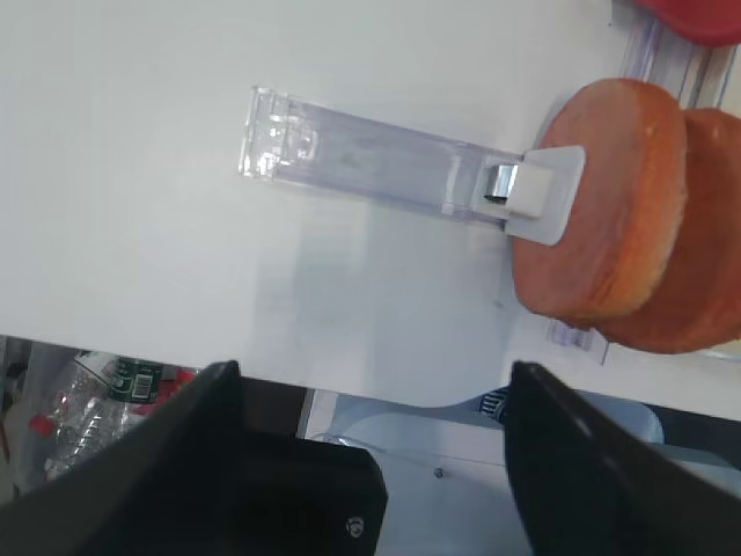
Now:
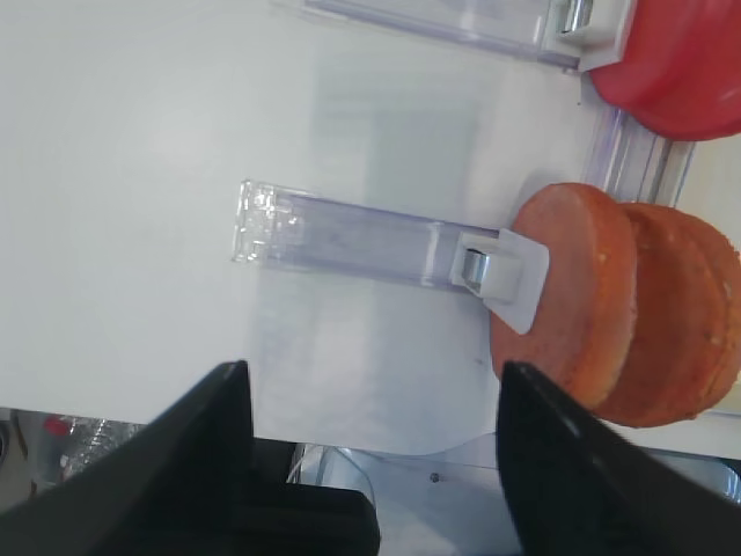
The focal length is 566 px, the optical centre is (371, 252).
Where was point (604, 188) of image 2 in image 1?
hidden
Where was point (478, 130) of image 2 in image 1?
[504, 46]
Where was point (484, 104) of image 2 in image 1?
[510, 19]
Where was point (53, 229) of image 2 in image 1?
[50, 131]
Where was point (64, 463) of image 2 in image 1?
[48, 467]
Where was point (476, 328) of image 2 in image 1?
[496, 264]
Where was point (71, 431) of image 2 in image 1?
[58, 432]
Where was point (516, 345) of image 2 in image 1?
[545, 259]
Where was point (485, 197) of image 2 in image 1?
[510, 120]
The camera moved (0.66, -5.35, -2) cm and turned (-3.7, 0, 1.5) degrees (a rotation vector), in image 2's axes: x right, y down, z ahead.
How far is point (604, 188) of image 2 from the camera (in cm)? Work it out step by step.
In image 1: hidden, so can't triangulate
Depth: about 29.1 cm
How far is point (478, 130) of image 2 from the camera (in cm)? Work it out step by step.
In image 1: (504, 46)
Lens distortion: small
Corrected for the turn = (504, 46) rotated by (3.7, 0, -1.5) degrees = (501, 0)
Shift in y = 0 - 130 = -130 px
Pixels from centre = 0 - 252 = -252 px
Depth = (focal length * move down - pixels from centre * move ahead) / shift = (566 * (-5.35) - (-252) * (-2)) / (-130) = (-3028.1 - 504) / (-130) = -3532.1 / (-130) = 27.2 cm
